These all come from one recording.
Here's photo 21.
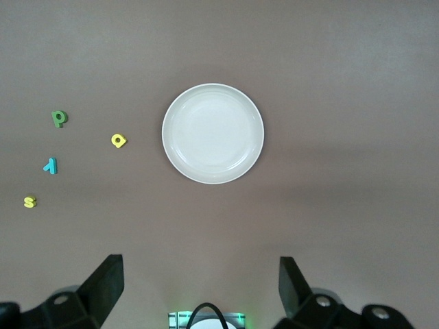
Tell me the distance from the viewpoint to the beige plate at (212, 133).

53.6 cm

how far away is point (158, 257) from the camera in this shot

62.5 cm

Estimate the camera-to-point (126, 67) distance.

50.2 cm

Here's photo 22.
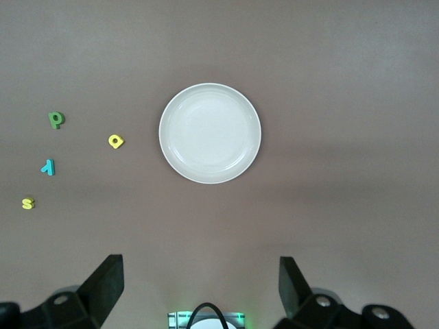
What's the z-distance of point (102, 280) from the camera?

12.3 cm

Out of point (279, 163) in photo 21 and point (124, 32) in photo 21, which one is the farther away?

Point (279, 163) in photo 21

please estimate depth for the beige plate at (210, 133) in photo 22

53.6 cm

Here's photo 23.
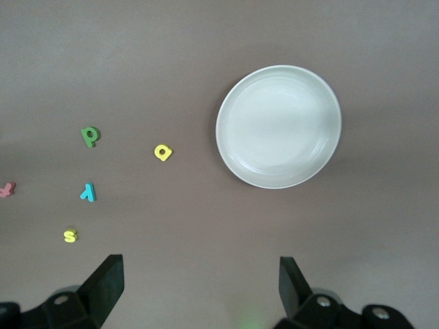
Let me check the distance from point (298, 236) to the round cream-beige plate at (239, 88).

30.0 cm

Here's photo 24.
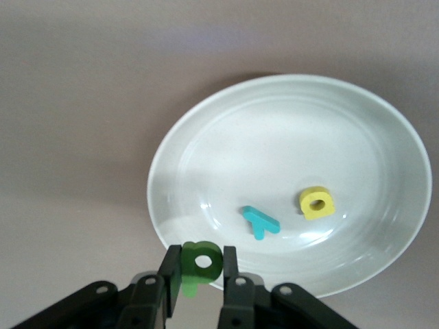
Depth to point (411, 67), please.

16.4 cm

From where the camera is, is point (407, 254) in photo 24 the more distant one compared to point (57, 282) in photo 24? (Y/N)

N

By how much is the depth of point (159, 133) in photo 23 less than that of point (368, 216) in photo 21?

15.0 cm

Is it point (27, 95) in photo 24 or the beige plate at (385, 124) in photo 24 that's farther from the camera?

Point (27, 95) in photo 24

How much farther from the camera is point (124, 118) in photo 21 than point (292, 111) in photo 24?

35.2 cm

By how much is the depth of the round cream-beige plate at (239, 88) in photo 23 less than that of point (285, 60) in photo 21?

9.4 cm

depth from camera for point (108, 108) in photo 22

52.4 cm

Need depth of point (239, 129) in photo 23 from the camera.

43.8 cm

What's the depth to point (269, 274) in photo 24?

24.8 cm

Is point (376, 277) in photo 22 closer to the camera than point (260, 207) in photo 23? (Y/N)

N

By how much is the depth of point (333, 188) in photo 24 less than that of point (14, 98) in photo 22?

31.1 cm

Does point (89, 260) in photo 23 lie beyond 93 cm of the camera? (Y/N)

N

